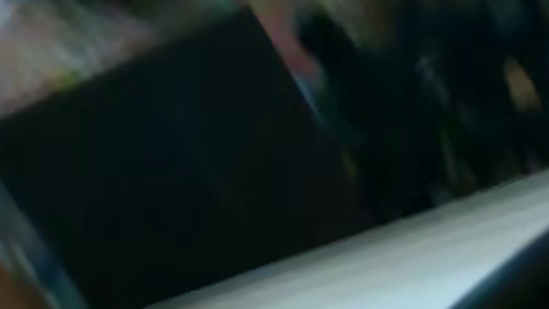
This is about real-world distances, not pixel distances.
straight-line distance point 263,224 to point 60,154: 358 millimeters.
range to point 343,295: 678 millimeters.
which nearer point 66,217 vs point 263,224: Point 263,224.
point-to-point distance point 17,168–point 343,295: 633 millimeters.
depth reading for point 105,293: 1044 millimeters.
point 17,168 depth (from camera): 1066 millimeters.
